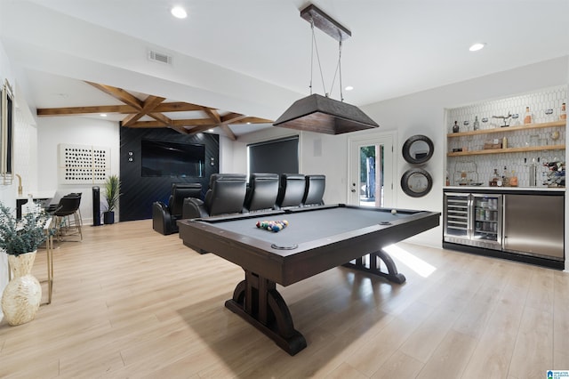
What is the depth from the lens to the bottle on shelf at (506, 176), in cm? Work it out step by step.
Edges: (504, 166), (506, 186)
Actual size across the line of sight ≈ 33.9 cm
Apparent size = √((506 − 504)² + (186 − 166)²) = 20 px
Focal length ≈ 260 px
Depth = focal length × actual size / apparent size = 260 × 33.9 / 20 = 440.7 cm
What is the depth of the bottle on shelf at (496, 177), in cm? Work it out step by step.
Edges: (495, 168), (495, 186)
Actual size across the line of sight ≈ 29.7 cm
Apparent size = 186 − 168 = 18 px
Depth = focal length × actual size / apparent size = 260 × 29.7 / 18 = 429.0 cm
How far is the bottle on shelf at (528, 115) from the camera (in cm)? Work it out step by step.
Edges: (527, 106), (527, 124)
Actual size across the line of sight ≈ 27.3 cm
Apparent size = 124 − 106 = 18 px
Depth = focal length × actual size / apparent size = 260 × 27.3 / 18 = 394.3 cm
